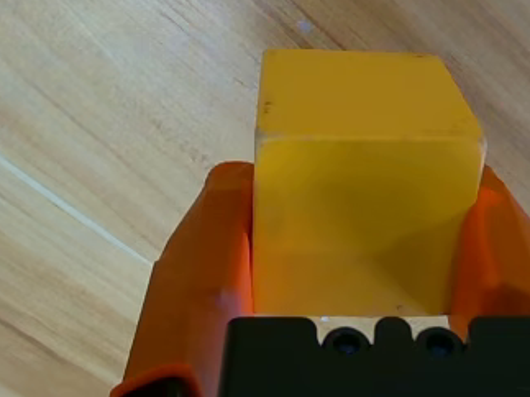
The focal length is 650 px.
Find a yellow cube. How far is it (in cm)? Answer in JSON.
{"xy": [370, 140], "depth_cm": 11.3}
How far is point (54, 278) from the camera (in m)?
0.229
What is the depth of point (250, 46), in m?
0.189
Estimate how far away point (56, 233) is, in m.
0.220
